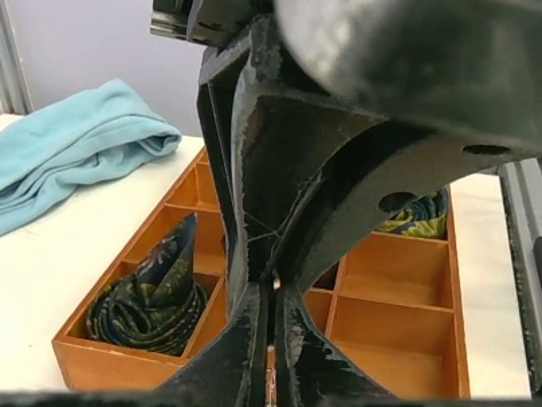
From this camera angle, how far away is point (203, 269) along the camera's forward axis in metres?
0.458

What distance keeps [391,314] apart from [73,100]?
0.469m

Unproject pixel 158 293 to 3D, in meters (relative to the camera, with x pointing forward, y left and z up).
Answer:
(0.333, 0.071, -0.057)

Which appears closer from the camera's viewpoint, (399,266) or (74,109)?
(399,266)

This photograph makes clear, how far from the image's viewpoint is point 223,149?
6.05 inches

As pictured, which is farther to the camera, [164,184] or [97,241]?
[164,184]

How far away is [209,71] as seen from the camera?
139 millimetres

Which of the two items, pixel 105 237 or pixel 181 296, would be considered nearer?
pixel 181 296

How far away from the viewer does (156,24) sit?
0.150m

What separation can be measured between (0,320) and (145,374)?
164 millimetres

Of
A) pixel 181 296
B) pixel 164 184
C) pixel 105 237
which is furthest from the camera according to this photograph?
pixel 164 184

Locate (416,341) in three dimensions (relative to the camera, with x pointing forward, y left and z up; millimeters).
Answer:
(371, -105, -100)

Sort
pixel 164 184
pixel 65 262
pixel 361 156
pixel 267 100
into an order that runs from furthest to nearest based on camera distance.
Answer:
pixel 164 184, pixel 65 262, pixel 361 156, pixel 267 100

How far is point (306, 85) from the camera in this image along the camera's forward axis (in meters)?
0.076

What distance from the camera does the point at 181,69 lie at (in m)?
0.736

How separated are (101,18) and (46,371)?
52.5 cm

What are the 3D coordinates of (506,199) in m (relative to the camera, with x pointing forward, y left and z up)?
(0.588, -0.267, 0.004)

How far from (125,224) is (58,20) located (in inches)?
15.29

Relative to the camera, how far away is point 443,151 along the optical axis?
96 millimetres

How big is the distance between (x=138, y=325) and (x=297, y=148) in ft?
0.866

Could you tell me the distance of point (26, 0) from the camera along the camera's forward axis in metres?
0.752

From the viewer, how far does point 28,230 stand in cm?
52.4
